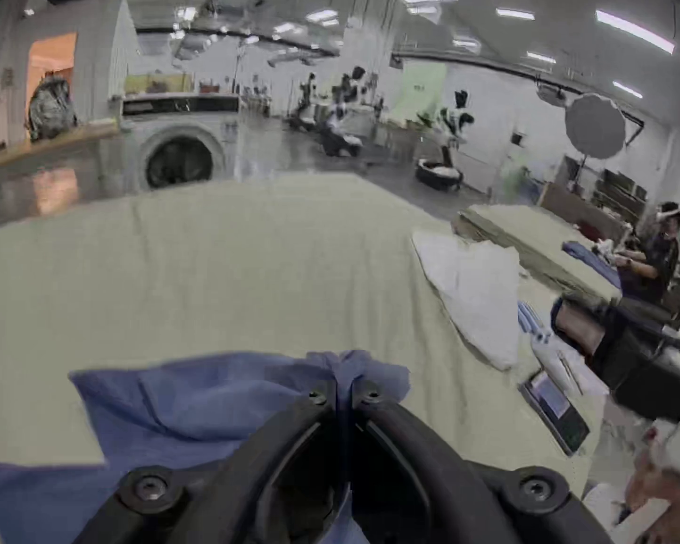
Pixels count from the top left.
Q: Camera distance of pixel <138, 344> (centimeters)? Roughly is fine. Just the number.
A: 28
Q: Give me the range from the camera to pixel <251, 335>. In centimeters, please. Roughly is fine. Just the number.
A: 35
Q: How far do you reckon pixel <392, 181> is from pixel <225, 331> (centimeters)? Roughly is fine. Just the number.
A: 360
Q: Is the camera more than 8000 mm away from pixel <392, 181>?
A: no
